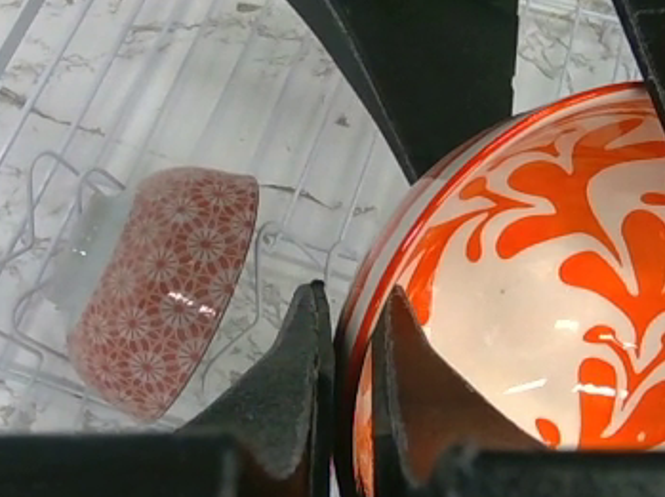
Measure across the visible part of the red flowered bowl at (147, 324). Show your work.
True size ~ 9.8 cm
Edges: (114, 405), (187, 168)
Size in pixels = sqrt((187 - 114)**2 + (405 - 168)**2) = 248 px
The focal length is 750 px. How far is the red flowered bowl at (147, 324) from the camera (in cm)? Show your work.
Distance from the camera = focal length * true size / size in pixels = 750 * 9.8 / 248 = 29.6 cm
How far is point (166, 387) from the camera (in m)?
0.280
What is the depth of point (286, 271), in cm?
40.5
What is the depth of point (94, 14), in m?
0.464
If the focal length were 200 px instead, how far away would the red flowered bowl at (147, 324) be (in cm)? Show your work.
Distance from the camera = focal length * true size / size in pixels = 200 * 9.8 / 248 = 7.9 cm
